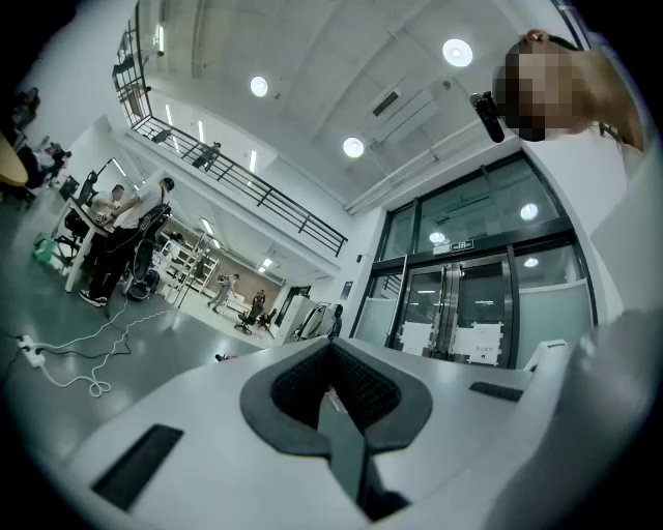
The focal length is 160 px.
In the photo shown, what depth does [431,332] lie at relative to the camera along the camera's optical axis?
186.3 cm

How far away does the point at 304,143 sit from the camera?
15.308ft

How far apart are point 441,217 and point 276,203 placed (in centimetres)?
420.1

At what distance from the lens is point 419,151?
359.2 cm

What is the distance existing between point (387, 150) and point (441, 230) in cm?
304.3

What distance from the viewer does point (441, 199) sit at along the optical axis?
10.066 ft

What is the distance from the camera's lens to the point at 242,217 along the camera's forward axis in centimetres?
344.0

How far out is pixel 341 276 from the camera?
4.188m

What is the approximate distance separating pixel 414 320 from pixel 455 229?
6.078ft

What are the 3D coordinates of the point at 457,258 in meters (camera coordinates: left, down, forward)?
(-1.947, -0.042, 2.032)

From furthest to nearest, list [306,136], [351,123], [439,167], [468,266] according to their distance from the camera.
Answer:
1. [306,136]
2. [351,123]
3. [439,167]
4. [468,266]

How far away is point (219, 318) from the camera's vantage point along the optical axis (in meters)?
4.605

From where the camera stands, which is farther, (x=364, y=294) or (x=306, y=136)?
(x=306, y=136)

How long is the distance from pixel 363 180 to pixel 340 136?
1.721 meters

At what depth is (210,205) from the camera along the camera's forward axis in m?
3.348

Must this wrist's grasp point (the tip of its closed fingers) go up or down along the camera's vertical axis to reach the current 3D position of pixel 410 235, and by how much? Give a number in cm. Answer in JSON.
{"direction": "up", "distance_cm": 61.3}

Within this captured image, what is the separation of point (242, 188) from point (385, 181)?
12.940 feet

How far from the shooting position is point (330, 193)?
511.6 cm

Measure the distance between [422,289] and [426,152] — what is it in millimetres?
2973

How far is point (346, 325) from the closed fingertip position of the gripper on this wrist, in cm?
329.9

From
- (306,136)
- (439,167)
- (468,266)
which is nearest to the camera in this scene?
(468,266)

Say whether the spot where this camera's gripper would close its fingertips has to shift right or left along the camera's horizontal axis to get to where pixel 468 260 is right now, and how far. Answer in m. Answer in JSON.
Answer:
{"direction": "right", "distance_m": 2.010}

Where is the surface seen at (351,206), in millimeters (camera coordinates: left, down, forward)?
(-728, -1885, 5221)

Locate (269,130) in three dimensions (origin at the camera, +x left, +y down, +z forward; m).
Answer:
(1.989, -4.280, 4.089)

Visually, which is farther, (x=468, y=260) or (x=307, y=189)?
(x=307, y=189)

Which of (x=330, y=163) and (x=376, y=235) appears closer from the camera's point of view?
(x=376, y=235)

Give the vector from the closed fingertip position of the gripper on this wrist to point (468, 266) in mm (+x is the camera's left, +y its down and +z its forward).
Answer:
(-1974, 26, 1718)
